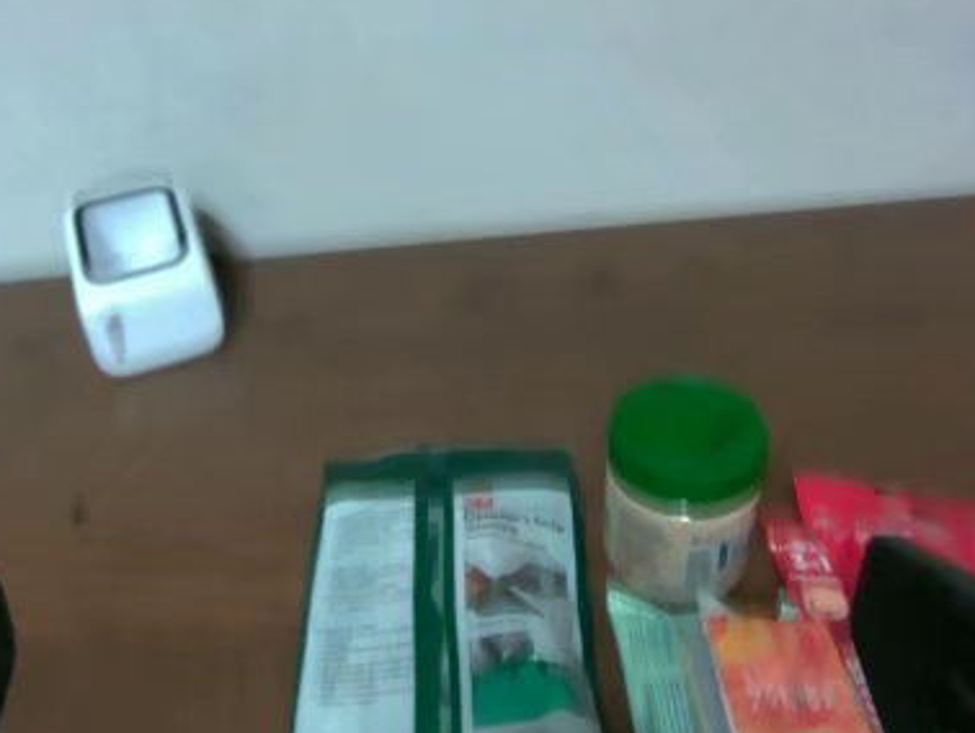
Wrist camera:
Which side of the image, left or right, is nearer to the green-lidded jar?
A. left B. right
=> B. right
If this photo were printed on thin paper and viewed from the printed side, on which side would the green-lidded jar be: left or right?
A. right B. left
=> A. right
